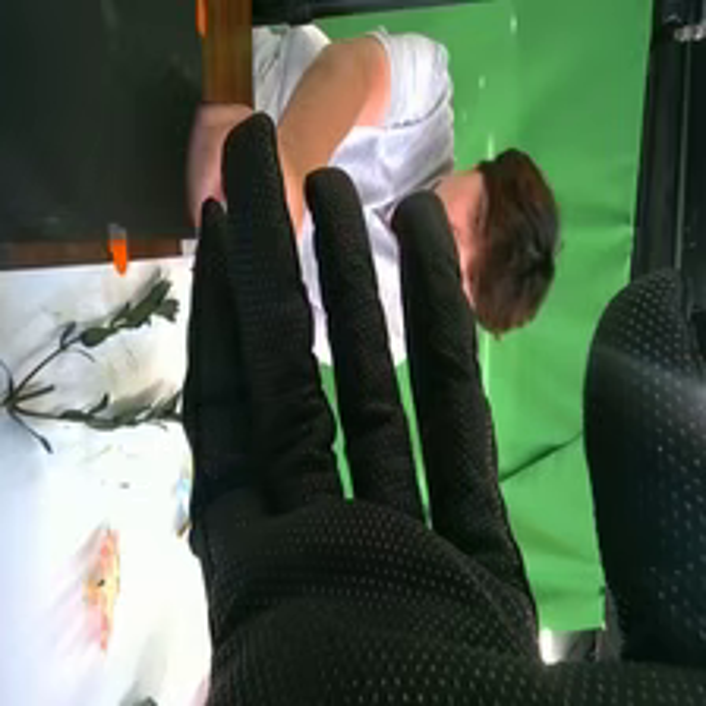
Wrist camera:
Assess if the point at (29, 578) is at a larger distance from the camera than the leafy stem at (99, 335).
no
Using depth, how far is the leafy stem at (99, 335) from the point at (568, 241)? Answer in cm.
Close to 167.9 centimetres.
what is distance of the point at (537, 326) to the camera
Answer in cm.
The point at (537, 326) sits about 154.4 centimetres away.
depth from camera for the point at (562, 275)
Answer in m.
1.516 metres or so.
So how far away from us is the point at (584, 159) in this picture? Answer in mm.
1441 millimetres, roughly.
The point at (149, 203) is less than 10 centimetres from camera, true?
no
